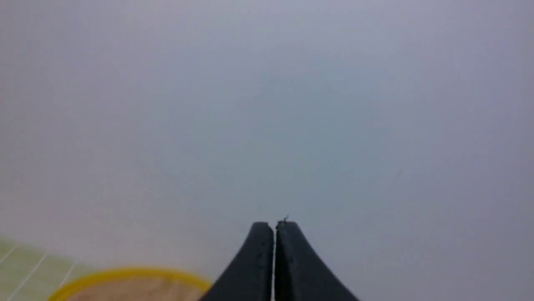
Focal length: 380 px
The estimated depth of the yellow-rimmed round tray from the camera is 562 mm.
